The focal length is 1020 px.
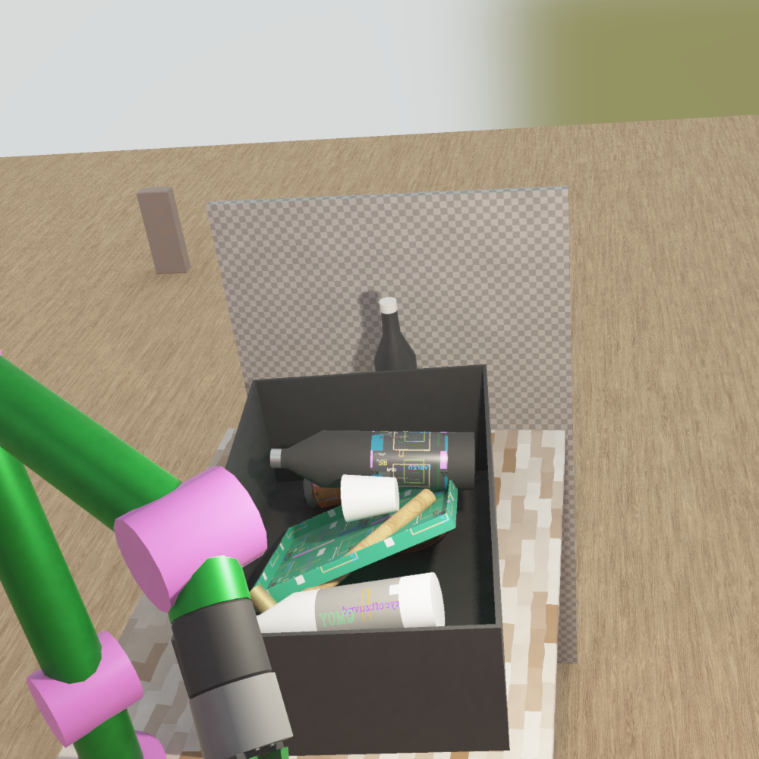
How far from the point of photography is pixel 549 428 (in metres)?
2.084

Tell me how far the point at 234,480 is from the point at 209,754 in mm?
234

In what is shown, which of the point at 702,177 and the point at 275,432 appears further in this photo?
the point at 702,177

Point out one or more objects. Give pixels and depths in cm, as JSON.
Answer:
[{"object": "tray", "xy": [341, 537], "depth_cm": 156.2}]

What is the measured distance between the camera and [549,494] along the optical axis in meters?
1.736

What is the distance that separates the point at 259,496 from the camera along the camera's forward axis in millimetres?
1715

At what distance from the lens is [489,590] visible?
1.551 meters

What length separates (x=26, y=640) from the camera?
106.91 inches

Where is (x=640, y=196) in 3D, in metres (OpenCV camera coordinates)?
(1.226, -0.858, 4.773)

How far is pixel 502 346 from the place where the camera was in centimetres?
200.0

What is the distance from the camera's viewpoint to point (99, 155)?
20.649ft

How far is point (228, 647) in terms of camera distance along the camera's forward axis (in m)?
0.866

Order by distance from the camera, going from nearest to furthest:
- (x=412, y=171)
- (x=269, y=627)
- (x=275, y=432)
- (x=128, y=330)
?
(x=269, y=627), (x=275, y=432), (x=128, y=330), (x=412, y=171)

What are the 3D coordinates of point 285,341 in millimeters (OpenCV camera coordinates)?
(-192, -77, 2083)

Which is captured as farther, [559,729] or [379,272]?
[559,729]

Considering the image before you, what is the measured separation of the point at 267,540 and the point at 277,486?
14.6 centimetres

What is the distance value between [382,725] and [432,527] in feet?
0.849

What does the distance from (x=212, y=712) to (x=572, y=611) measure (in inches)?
63.95
